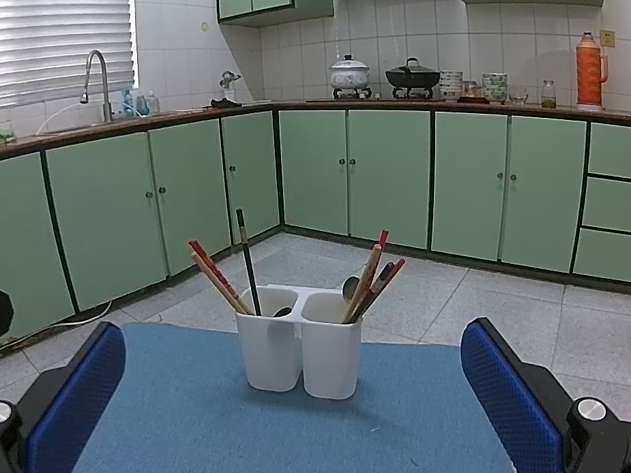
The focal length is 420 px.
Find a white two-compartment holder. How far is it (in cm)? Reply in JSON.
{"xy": [310, 340], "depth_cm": 46.3}
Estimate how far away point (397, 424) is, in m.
0.43
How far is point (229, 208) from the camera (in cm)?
221.3
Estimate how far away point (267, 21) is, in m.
2.74
